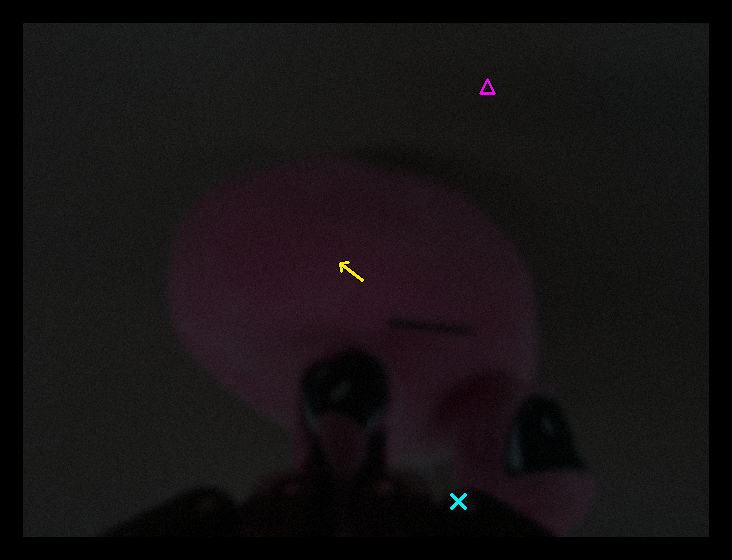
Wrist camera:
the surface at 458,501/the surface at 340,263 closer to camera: The surface at 458,501.
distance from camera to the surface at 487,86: 29.7cm.
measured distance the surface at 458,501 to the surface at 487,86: 25.8cm.
